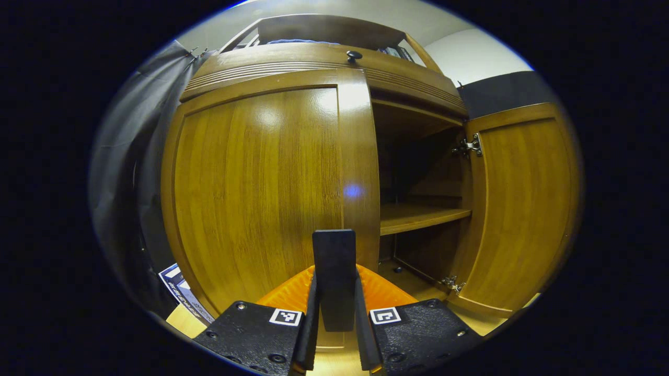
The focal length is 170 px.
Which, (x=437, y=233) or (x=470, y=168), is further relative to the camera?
(x=437, y=233)

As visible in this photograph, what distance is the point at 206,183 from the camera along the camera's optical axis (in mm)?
147

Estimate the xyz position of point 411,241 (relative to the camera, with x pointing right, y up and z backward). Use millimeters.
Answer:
(269, -198, -510)

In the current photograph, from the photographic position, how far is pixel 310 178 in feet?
0.535

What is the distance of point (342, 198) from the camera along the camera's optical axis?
16.0 centimetres

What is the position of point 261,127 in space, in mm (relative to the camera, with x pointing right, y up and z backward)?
(-77, 76, -154)

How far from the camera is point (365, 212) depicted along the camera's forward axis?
0.520 ft

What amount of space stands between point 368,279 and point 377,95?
0.264 metres

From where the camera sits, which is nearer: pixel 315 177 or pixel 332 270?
pixel 332 270

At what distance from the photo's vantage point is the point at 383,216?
1.017 ft

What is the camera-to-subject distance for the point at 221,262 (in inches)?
5.95

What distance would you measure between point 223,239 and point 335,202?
13.5 centimetres

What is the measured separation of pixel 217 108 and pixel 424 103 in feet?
1.038

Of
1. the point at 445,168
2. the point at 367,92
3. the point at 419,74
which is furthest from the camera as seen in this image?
the point at 445,168

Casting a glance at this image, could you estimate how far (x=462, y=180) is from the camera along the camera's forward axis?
29.1cm

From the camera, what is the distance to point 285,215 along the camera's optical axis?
16.1 centimetres

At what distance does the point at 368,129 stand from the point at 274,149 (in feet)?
0.319

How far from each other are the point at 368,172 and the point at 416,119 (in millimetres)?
215

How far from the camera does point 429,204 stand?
0.403 meters

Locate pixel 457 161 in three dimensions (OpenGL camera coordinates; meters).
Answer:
(0.281, 0.077, -0.298)

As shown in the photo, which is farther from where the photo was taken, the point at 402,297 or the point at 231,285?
the point at 231,285

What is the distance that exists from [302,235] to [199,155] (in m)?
0.161

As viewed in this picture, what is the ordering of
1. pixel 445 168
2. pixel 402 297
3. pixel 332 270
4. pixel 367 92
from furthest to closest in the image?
1. pixel 445 168
2. pixel 367 92
3. pixel 332 270
4. pixel 402 297
